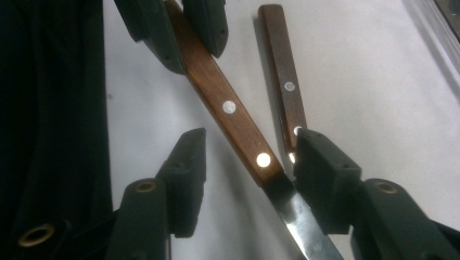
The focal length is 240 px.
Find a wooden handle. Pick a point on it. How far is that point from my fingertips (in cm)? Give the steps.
Where the fingertips would meet: at (248, 144), depth: about 11.2 cm
Wooden handle: at (206, 78), depth: about 10.6 cm
Ahead = object depth - fingertip depth = 10.6 - 11.2 = -0.6 cm
Right of the fingertips: about -1.9 cm
Down from the fingertips: about -3.0 cm
Total distance = sqrt(ahead^2 + right^2 + down^2) = sqrt((-0.6)^2 + (-1.9)^2 + (-3.0)^2) = 3.6 cm
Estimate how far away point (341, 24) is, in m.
0.169
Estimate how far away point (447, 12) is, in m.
0.177
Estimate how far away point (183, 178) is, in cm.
6.8
